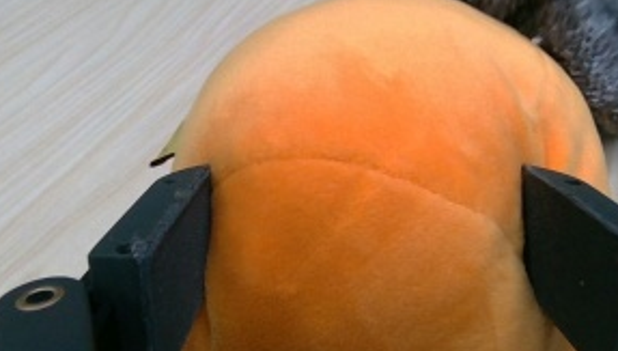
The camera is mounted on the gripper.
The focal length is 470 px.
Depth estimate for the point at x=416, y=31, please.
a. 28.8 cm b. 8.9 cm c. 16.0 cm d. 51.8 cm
b

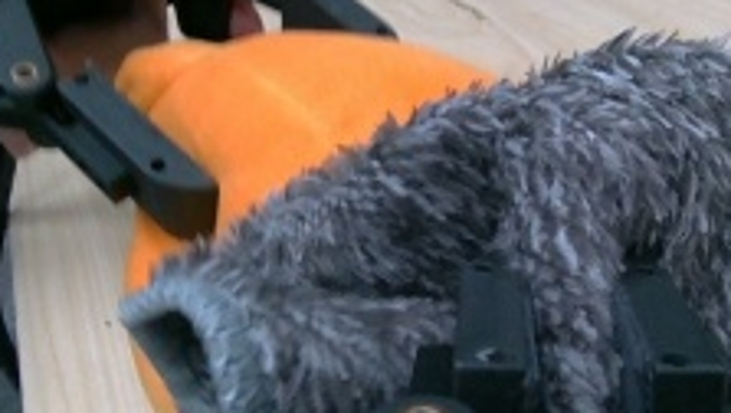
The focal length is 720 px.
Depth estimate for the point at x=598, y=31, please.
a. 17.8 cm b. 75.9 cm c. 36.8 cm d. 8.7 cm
c

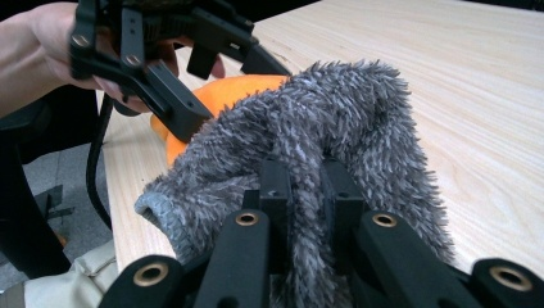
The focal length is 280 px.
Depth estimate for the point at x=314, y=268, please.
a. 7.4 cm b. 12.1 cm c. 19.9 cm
a

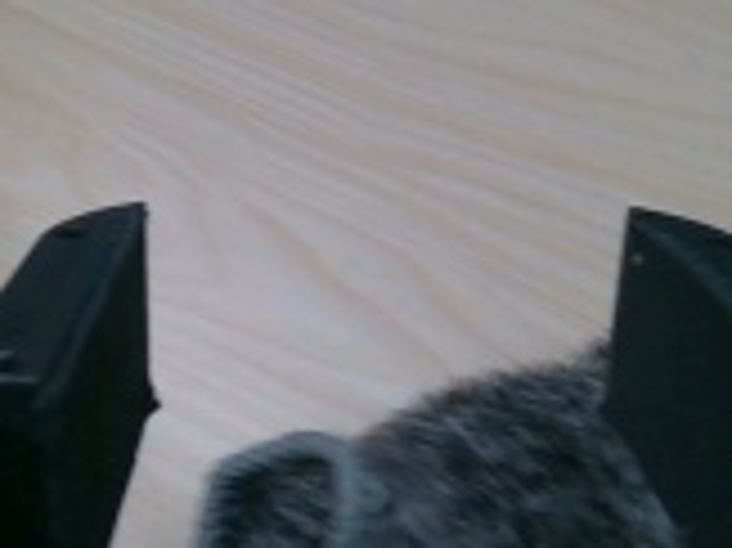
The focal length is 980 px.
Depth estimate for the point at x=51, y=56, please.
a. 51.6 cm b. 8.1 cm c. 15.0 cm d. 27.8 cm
d

